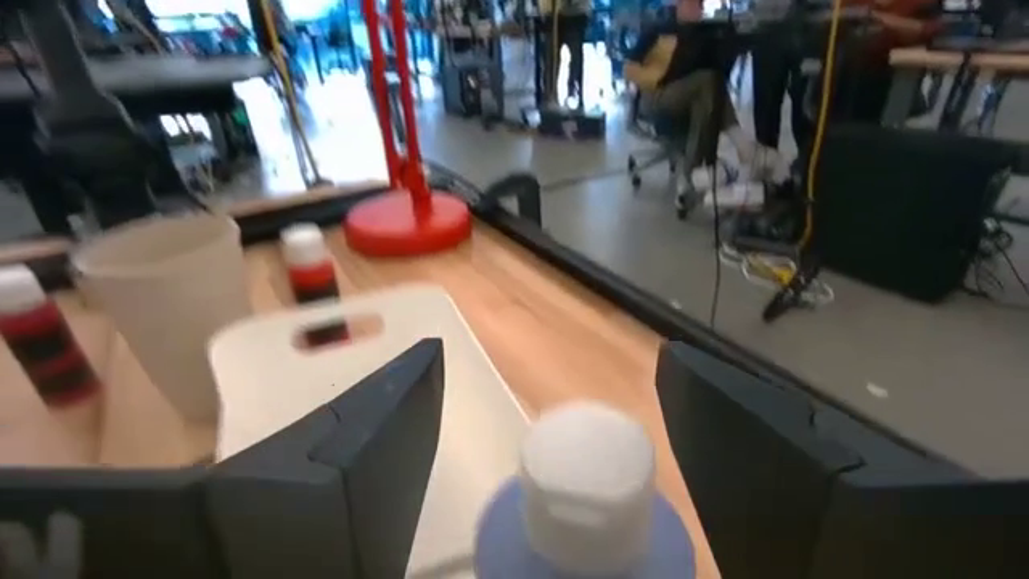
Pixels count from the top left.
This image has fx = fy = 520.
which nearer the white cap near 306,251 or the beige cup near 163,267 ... beige cup
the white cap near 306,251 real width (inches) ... 1
